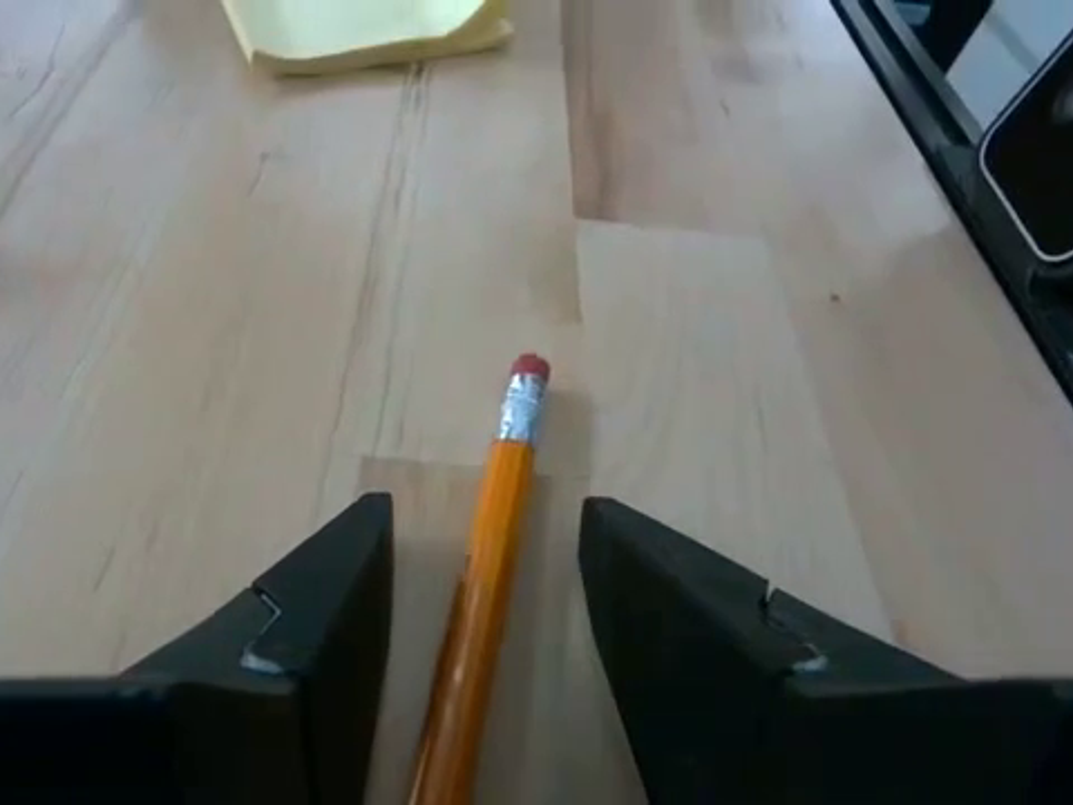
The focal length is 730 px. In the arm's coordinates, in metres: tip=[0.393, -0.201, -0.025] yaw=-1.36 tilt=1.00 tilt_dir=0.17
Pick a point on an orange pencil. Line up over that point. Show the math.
Orange pencil: pixel (501, 459)
Spot straight below the gripper: (500, 534)
Error right in the picture ≈ 0.001 m
Error up in the picture ≈ 0.012 m
Picture right, in the arm's axes = (cos(yaw), sin(yaw)) = (cos(-1.36), sin(-1.36)) = (0.209, -0.978)
Picture up, in the arm's axes = (-sin(yaw), cos(yaw)) = (0.978, 0.209)
Move = error right × picture right + error up × picture up = 0.001 × (0.209, -0.978) + 0.012 × (0.978, 0.209) = (0.012, 0.002) m
Target = tip + move = (0.393, -0.201) + (0.012, 0.002) = (0.405, -0.199) m
Length of the move = √(0.012² + 0.002²) = 0.012 m
Already lined up (within 0.02 m)? 0.012 < 0.02, so yes
